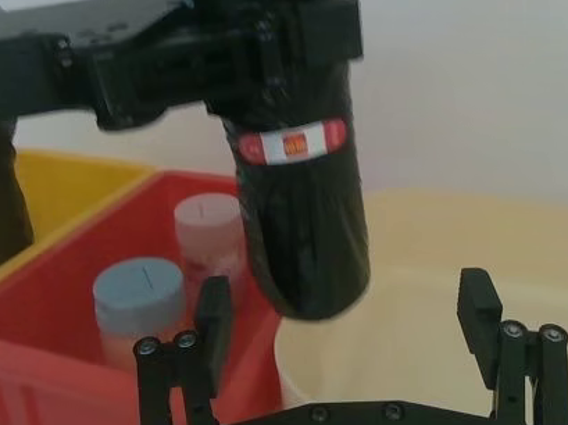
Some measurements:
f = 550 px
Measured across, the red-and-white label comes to 1.1 cm.
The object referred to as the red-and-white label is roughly 3.3 cm long.
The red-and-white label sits 16.3 cm from the camera.
